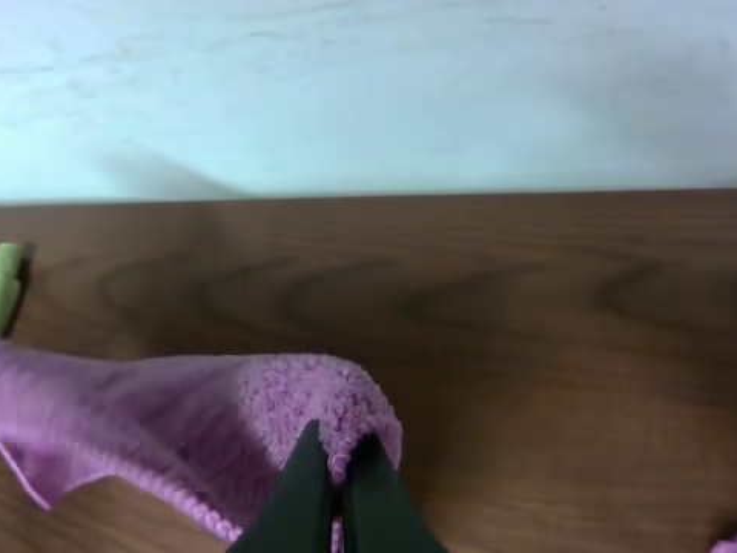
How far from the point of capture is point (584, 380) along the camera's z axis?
33.1 centimetres

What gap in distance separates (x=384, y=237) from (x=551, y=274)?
0.133m

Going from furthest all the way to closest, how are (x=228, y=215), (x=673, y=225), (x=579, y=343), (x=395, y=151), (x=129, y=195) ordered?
(x=129, y=195)
(x=228, y=215)
(x=395, y=151)
(x=673, y=225)
(x=579, y=343)

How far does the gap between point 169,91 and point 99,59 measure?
6.0cm

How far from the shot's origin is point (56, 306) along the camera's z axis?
18.50 inches

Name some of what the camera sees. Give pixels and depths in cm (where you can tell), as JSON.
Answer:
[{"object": "white wall", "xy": [337, 92], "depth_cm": 37.9}, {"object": "cloth", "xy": [152, 415]}]

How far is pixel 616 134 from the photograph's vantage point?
14.68 inches

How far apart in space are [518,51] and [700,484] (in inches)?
11.05

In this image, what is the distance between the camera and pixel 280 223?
1.490ft

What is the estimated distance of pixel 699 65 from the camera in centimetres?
32.2

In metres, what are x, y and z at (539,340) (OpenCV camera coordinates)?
(0.116, 0.043, 0.349)

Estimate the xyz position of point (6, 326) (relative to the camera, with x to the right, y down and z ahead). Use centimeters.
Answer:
(-36.4, 5.0, 47.2)

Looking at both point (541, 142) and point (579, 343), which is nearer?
point (579, 343)

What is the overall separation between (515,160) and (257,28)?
0.220 m

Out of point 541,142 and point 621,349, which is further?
point 541,142

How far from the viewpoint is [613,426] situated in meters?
0.315

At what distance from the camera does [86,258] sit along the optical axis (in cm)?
49.2

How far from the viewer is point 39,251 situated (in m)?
0.516
